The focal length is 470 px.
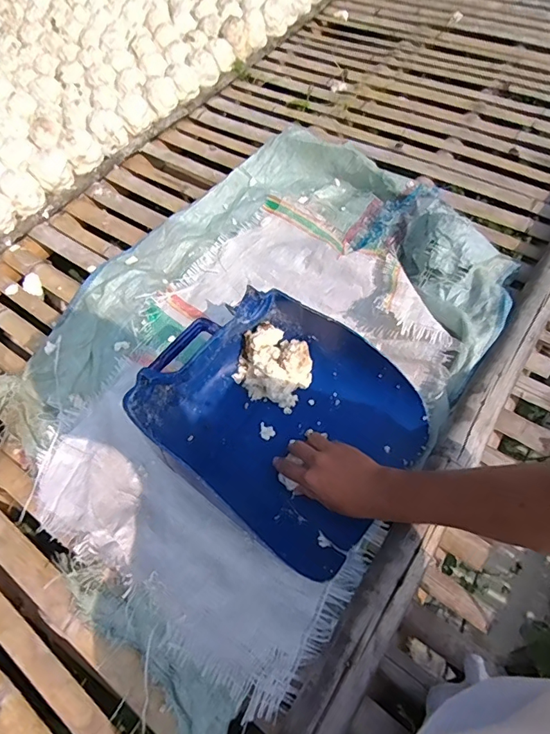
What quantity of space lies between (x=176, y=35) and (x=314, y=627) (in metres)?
1.404

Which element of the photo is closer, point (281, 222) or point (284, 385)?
point (284, 385)

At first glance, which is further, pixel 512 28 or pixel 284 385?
pixel 512 28

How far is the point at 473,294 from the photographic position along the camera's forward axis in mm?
776

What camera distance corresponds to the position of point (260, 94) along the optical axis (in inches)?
49.01

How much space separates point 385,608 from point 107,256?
2.641 ft

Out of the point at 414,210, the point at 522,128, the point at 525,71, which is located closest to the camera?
the point at 414,210

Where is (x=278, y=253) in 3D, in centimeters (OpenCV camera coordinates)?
(0.7, -21.7, 90.8)

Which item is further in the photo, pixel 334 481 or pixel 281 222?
pixel 281 222

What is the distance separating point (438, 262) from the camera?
2.572 feet

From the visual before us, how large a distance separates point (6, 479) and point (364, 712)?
573mm

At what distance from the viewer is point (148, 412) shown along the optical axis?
2.159ft

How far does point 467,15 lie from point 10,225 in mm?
1344

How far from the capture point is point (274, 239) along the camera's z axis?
93.9 cm

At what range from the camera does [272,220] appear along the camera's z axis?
37.87 inches

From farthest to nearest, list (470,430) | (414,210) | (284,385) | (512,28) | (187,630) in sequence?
(512,28) → (414,210) → (284,385) → (470,430) → (187,630)

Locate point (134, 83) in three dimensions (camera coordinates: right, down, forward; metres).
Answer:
(-0.341, -0.687, 1.150)

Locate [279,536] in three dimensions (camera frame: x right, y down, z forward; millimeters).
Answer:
(6, 223, 624)

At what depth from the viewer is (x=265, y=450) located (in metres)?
0.693

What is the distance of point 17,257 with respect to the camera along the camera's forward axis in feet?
3.129

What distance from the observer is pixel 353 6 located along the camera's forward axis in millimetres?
1449

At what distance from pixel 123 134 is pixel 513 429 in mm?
1029

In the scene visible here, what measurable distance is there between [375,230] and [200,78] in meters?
0.680
